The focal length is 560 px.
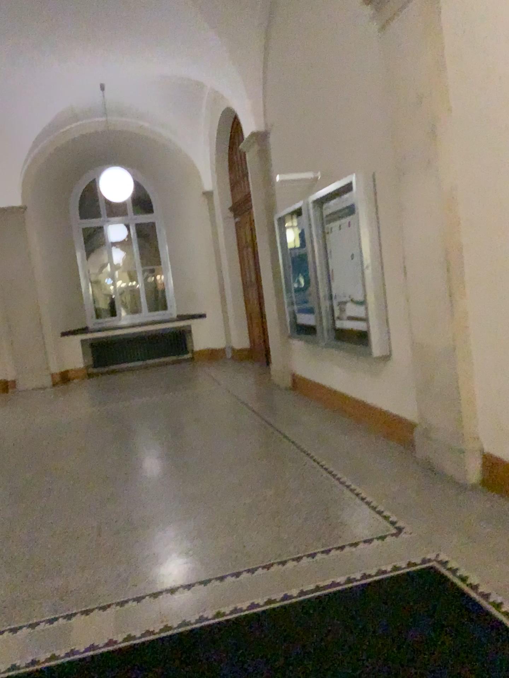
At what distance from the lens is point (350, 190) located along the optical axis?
15.5 feet

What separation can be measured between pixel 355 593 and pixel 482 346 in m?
1.67

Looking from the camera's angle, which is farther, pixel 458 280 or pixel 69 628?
pixel 458 280

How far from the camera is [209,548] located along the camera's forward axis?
319 centimetres

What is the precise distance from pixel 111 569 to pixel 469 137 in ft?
10.3

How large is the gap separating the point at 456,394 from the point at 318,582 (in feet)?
5.18

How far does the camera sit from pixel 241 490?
13.3 feet

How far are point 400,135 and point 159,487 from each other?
10.0 feet

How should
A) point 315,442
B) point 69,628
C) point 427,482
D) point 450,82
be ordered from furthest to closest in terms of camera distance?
point 315,442 > point 427,482 > point 450,82 > point 69,628

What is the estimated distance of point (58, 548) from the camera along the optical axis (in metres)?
3.43

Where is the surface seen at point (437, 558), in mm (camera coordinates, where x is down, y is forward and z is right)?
(1122, 2785, 908)

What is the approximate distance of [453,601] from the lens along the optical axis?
2.41 m

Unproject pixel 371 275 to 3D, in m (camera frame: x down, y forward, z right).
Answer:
(-0.47, 4.70, 0.98)

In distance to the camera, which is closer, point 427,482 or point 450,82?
point 450,82

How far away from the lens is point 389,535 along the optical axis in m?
3.09

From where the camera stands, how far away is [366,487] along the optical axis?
12.5 ft

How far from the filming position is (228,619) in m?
2.48

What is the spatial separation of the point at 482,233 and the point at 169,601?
260 centimetres

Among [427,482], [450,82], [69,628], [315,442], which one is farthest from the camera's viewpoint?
[315,442]

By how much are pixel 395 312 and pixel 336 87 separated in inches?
78.8

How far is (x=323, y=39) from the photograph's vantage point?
4.97 metres

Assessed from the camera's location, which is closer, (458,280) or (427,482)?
(458,280)

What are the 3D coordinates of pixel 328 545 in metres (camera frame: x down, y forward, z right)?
(1.16, 3.06, 0.41)
